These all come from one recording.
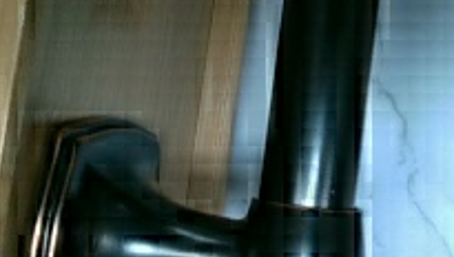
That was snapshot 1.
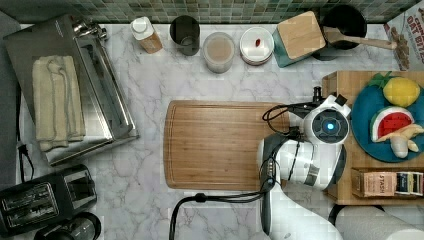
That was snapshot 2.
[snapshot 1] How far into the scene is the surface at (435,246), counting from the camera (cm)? 23.0
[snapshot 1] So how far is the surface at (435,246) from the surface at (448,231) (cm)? 0.7
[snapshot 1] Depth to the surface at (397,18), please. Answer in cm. 23.3
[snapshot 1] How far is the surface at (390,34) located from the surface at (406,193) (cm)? 5.6
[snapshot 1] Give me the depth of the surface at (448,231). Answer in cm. 22.8
